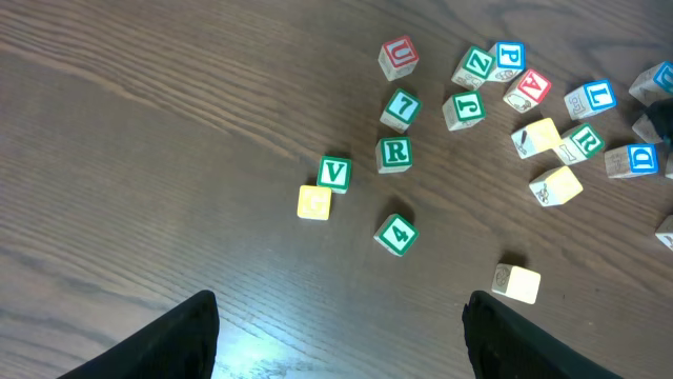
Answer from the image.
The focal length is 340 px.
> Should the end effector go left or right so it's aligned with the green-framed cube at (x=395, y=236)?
right
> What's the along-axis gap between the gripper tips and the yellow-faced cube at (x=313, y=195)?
22.3 centimeters
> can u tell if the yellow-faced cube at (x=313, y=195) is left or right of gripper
left
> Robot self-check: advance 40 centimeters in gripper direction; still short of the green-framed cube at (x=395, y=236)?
no
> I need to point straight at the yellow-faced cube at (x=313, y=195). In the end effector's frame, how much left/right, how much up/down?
left: 2.4 centimeters and down: 7.8 centimeters
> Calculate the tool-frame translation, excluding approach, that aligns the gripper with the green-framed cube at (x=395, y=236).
right: 5.5 centimeters and down: 11.3 centimeters
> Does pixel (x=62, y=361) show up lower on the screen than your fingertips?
yes
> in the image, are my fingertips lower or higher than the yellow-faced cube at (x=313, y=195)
lower
